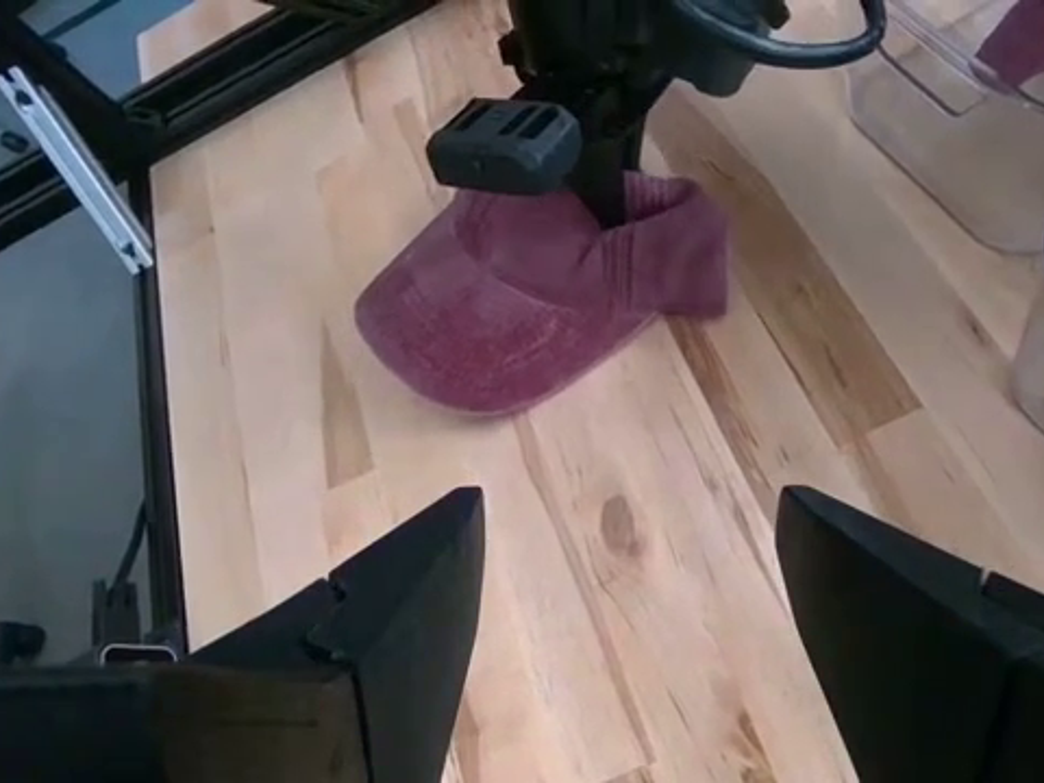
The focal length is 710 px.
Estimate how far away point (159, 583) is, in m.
0.408
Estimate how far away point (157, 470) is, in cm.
44.5
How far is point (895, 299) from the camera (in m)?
0.348
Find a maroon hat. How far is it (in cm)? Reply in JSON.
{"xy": [516, 292], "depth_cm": 36.2}
